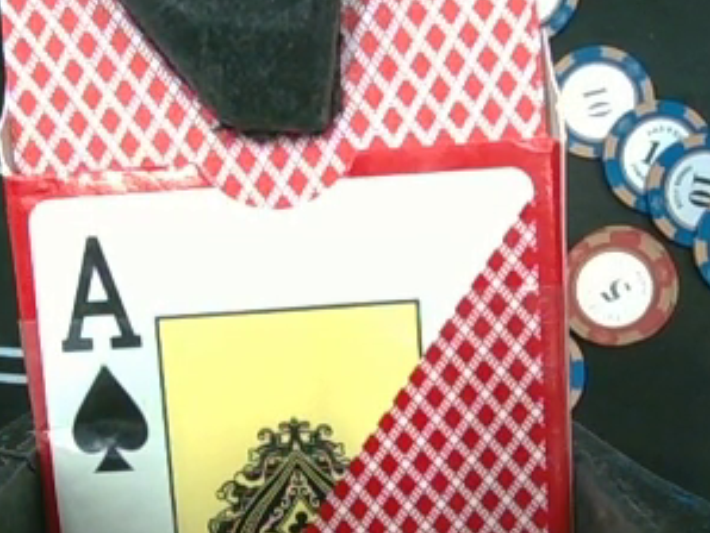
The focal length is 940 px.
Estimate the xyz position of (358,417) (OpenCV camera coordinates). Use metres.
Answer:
(0.000, 0.018, 0.109)

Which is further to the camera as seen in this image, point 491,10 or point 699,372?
point 699,372

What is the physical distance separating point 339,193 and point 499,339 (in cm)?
2.5

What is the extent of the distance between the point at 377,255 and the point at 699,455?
26.9 centimetres

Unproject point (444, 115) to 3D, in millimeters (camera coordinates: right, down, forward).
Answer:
(10, -18, 111)

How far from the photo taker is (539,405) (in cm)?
11.1

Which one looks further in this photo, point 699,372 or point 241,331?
point 699,372

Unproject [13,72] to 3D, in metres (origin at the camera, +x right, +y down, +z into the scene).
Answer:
(-0.041, -0.023, 0.110)

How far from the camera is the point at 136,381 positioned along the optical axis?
10.8 centimetres

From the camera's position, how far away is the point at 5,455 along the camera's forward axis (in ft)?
0.357

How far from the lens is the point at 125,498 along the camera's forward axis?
0.355 ft

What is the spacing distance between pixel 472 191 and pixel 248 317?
3.0cm

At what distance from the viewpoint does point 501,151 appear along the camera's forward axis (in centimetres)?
11.2

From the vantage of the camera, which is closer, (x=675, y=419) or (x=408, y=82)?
(x=408, y=82)

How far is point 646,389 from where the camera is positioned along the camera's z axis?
34.0cm

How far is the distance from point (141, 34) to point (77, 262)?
0.028 meters

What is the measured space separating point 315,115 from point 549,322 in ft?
0.120

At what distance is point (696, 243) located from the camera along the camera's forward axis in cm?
33.4

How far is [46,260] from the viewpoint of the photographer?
108 mm

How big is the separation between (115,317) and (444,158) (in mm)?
43

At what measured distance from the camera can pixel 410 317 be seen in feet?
0.361
